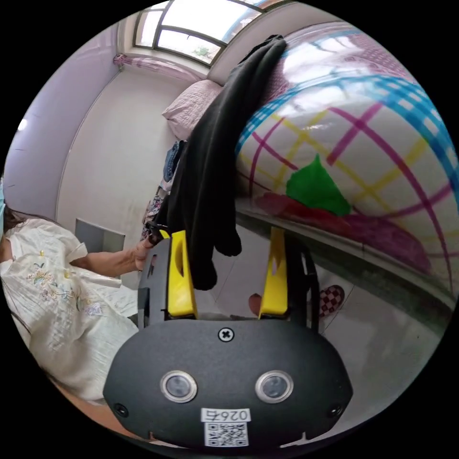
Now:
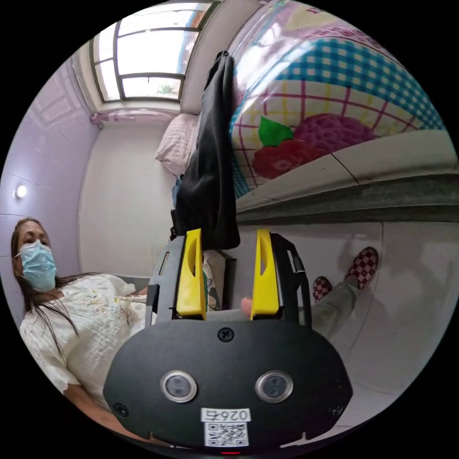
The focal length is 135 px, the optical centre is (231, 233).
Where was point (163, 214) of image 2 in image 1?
[151, 173]
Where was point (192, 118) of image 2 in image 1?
[216, 88]
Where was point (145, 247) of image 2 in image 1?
[124, 203]
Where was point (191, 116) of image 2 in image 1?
[216, 85]
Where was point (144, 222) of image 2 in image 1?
[129, 177]
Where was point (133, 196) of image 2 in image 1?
[127, 147]
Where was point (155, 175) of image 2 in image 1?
[157, 132]
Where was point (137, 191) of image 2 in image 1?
[133, 143]
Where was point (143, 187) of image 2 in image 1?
[140, 140]
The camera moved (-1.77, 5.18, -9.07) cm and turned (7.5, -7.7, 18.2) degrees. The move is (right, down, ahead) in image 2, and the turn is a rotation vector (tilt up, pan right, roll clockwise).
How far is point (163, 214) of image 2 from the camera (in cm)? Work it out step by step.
In image 1: (151, 173)
Lens distortion: too large to triangulate
Depth ≈ 218.9 cm
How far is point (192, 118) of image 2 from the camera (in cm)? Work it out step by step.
In image 1: (216, 88)
Lens distortion: too large to triangulate
Depth ≈ 176.9 cm
